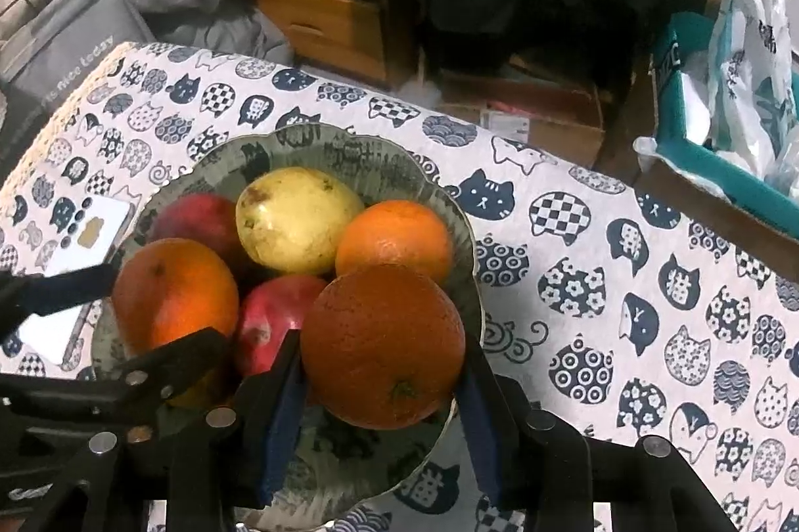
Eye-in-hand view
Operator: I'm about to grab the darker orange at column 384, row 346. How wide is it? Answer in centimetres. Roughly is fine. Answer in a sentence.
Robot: The true width of the darker orange at column 384, row 346 is 4 centimetres.
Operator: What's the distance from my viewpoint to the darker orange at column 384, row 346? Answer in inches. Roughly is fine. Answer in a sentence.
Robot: The distance between the lens and the darker orange at column 384, row 346 is 4 inches.
